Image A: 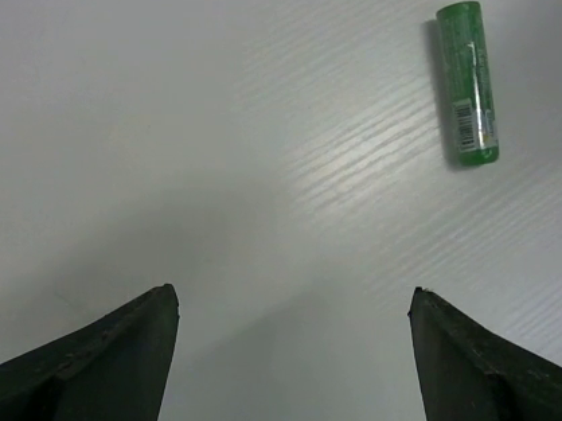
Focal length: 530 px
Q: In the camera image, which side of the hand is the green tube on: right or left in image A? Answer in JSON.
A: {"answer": "right"}
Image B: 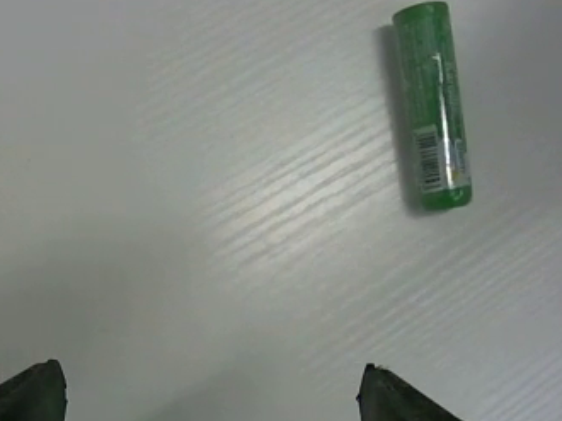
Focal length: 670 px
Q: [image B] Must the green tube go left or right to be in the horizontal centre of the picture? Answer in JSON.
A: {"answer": "left"}
